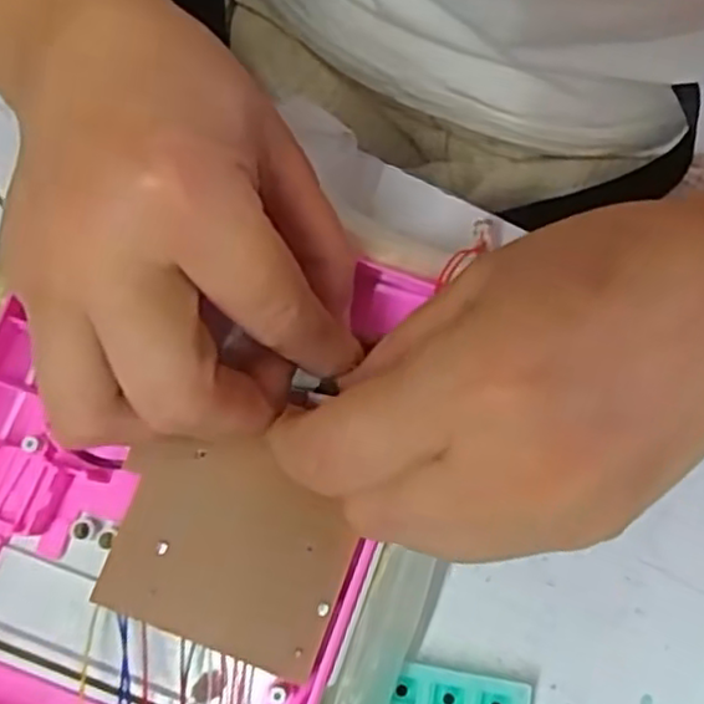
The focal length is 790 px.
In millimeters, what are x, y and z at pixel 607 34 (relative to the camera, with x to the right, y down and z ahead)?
(85, -106, 251)

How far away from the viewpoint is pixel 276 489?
0.795 feet

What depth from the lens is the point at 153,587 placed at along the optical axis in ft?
0.791

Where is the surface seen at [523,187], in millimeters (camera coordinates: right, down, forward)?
(79, -76, 352)

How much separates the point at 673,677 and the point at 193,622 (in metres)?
0.152

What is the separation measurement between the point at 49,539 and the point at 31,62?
14.0 centimetres

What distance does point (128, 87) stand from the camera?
0.198 m

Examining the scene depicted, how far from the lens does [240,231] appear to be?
0.193 metres

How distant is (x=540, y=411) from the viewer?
0.163 metres

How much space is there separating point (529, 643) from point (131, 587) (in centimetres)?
12.7

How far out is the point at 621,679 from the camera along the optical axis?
256mm

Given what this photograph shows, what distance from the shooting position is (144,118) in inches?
7.51

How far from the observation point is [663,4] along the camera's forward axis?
223 mm

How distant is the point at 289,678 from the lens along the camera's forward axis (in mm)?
232

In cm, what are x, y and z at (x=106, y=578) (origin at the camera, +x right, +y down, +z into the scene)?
(-6.9, 6.5, 24.2)

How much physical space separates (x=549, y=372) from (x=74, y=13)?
0.523ft

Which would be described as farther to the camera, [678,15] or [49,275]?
[678,15]

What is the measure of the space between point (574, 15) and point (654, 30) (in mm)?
27

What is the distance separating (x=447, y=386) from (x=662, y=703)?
0.519ft
